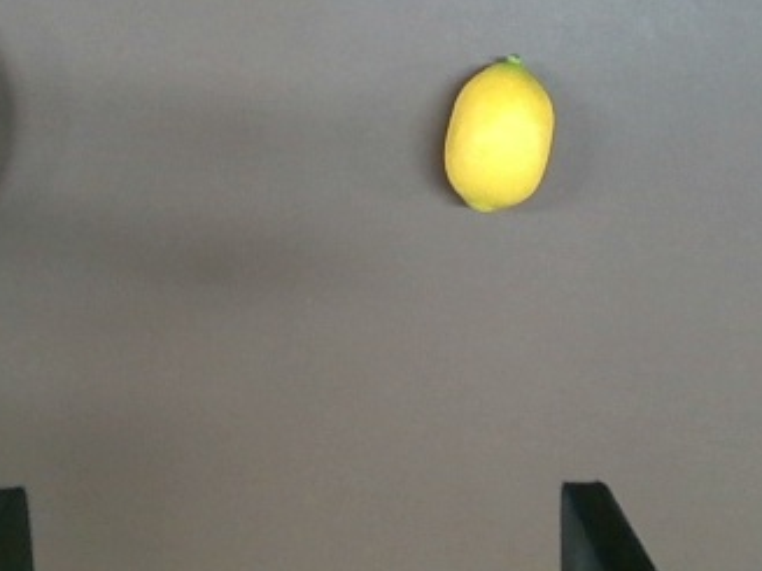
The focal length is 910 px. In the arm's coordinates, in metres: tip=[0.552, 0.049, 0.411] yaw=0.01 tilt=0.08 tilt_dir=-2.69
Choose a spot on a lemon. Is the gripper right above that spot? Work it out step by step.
Lemon: pixel (499, 136)
Going straight down, the gripper lands at: (380, 163)
Offset right in the picture ~ 0.070 m
Offset up in the picture ~ 0.024 m
Picture right, in the arm's axes = (cos(yaw), sin(yaw)) = (cos(0.01), sin(0.01)) = (1.000, 0.010)
Picture up, in the arm's axes = (-sin(yaw), cos(yaw)) = (-0.010, 1.000)
Move = offset right * picture right + offset up * picture up = 0.070 * (1.000, 0.010) + 0.024 * (-0.010, 1.000) = (0.070, 0.025) m
Target = tip + move = (0.552, 0.049) + (0.070, 0.025) = (0.622, 0.074) m
Distance to move = sqrt(0.070**2 + 0.025**2) = 0.074 m
Lined up (within 0.02 m)? 0.074 >= 0.02, so no
